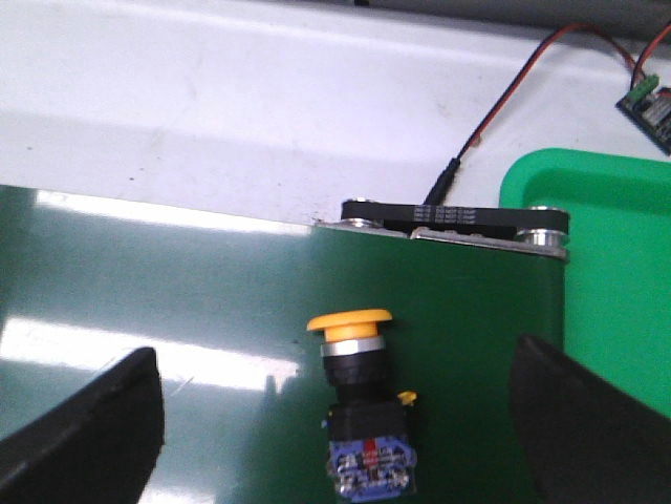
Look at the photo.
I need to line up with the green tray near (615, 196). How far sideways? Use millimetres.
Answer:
Roughly 172 millimetres right.
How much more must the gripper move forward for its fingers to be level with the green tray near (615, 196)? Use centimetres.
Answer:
Close to 21.6 centimetres.
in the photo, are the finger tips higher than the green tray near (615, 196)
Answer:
No.
